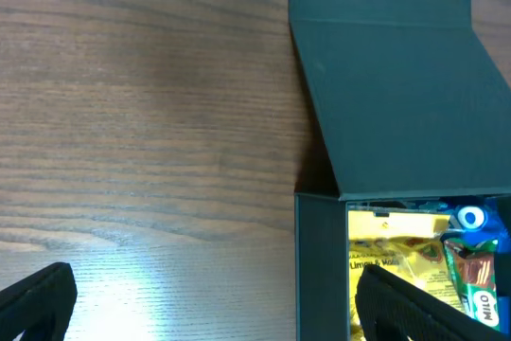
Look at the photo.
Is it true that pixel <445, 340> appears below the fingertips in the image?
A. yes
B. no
A.
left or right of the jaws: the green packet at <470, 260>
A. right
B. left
A.
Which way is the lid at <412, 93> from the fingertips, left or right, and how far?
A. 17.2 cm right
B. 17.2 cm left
A.
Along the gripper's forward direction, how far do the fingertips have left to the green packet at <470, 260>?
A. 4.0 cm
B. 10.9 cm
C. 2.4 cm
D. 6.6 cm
B.
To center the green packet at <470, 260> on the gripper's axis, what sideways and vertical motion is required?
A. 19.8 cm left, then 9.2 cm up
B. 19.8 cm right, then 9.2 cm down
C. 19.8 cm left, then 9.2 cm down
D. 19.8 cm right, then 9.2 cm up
B.
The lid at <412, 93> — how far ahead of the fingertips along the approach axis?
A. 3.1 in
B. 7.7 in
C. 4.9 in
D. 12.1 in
B.
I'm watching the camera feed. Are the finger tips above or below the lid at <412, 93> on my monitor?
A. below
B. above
A.
